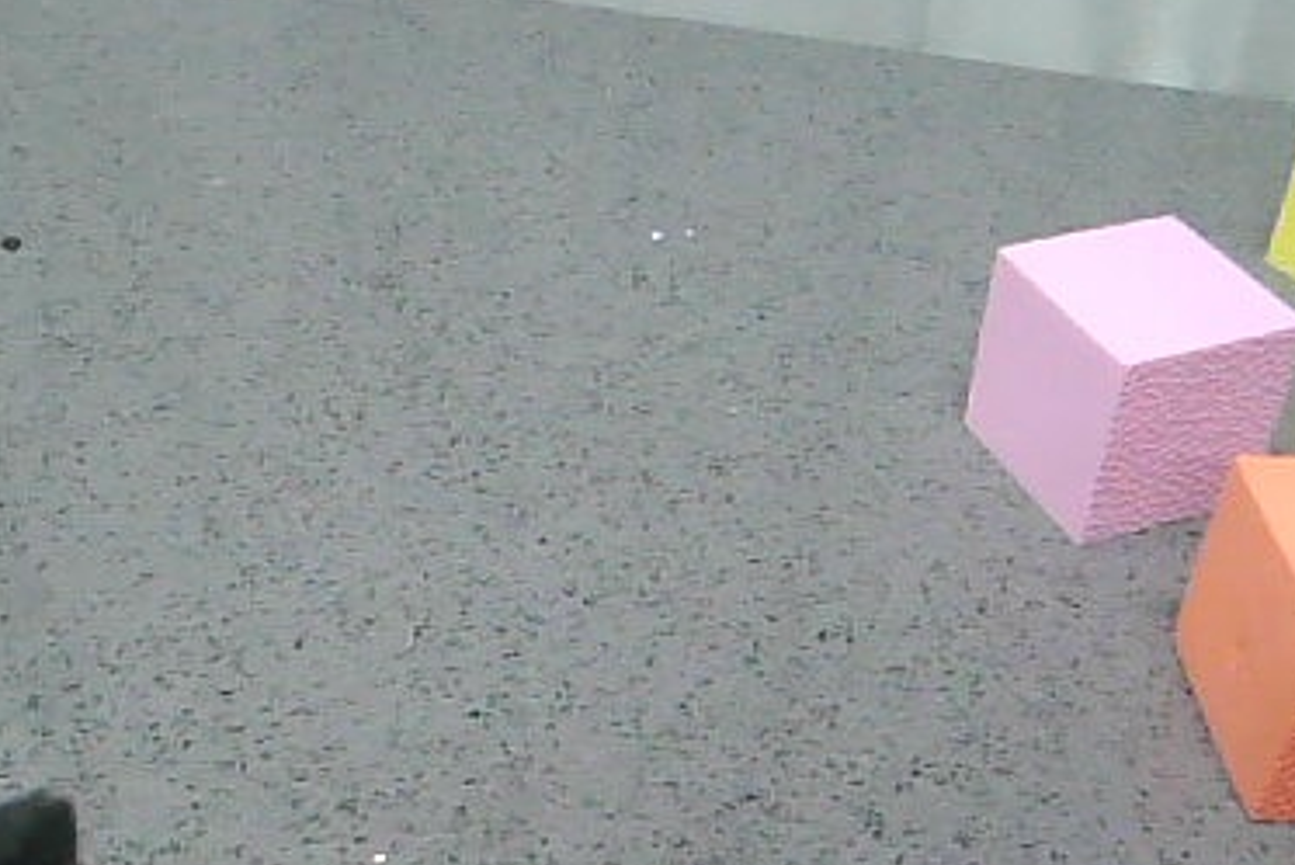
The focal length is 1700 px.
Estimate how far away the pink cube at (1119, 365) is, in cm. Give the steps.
Actual size ≈ 8.3 cm
Endpoints: (1013, 478), (1223, 255)
Apparent size = sqrt((1223 - 1013)^2 + (478 - 255)^2) = 306 px
Distance from the camera = focal length * actual size / apparent size = 1700 * 8.3 / 306 = 46.1 cm
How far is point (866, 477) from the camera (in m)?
0.48
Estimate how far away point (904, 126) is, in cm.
66.0
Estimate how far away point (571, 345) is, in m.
0.52
